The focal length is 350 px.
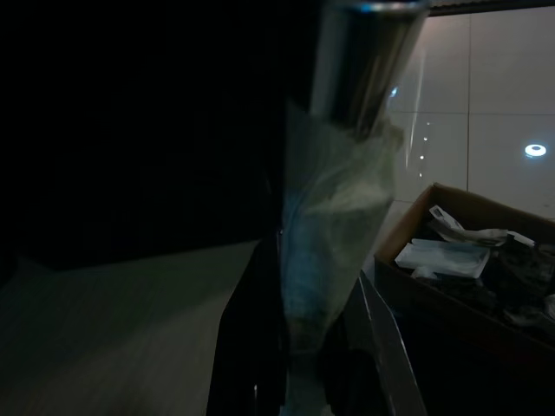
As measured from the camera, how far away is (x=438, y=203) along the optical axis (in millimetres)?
854

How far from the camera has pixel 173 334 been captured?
0.887 meters

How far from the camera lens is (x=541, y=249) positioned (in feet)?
2.319

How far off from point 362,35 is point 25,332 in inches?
47.49

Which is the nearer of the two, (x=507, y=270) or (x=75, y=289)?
(x=507, y=270)

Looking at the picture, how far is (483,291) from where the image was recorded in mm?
658

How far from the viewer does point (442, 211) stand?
0.826 metres

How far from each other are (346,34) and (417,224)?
2.832 feet

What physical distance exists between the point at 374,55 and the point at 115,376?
1001mm

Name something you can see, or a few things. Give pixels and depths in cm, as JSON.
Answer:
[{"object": "box", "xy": [434, 225], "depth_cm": 84.4}, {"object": "shiny tube", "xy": [364, 61], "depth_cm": 6.4}]

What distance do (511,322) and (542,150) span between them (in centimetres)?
66.7

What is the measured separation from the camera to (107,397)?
2.720 feet

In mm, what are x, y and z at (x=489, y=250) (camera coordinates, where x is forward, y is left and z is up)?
(718, -441, -85)

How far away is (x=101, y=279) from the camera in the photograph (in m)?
1.026

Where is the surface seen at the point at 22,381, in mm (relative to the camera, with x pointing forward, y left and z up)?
(879, 663, -442)

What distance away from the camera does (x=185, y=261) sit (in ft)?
3.347

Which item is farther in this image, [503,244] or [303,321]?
[503,244]
